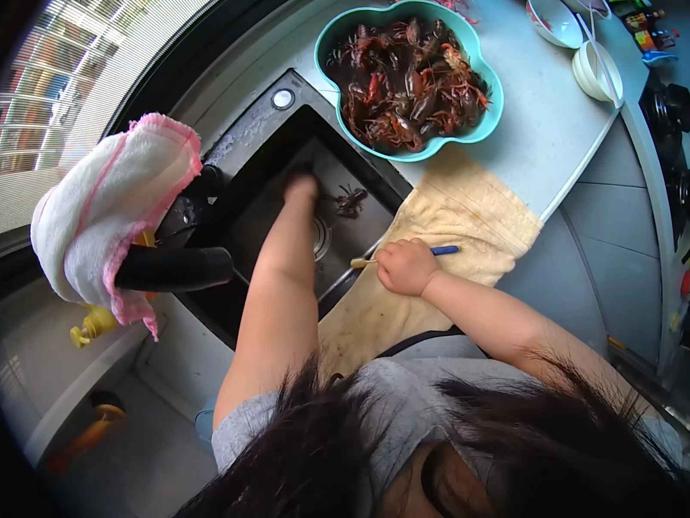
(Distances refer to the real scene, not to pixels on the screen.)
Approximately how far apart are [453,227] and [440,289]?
0.111 m

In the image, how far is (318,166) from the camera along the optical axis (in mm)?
603

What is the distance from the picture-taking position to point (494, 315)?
0.280 meters

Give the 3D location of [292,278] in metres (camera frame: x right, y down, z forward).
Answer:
(-0.066, 0.024, 0.329)

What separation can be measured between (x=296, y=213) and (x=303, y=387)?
1.031ft

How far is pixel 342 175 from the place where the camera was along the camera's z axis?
0.592 m

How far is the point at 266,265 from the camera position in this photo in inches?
13.13

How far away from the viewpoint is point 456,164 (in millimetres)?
385

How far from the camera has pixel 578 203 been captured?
1037 millimetres

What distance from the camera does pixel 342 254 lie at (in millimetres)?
750

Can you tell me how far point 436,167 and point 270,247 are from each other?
10.97 inches

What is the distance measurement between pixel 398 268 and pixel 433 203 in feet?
0.388

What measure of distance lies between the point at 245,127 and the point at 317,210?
278 millimetres

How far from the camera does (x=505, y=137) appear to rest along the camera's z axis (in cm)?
37.4

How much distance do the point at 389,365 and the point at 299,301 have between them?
0.129 meters

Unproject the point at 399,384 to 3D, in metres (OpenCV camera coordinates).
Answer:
(0.049, 0.119, 0.229)

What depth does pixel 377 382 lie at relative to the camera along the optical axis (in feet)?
0.781

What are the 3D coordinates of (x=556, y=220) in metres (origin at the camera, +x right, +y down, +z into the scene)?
(1.240, -0.220, 1.206)
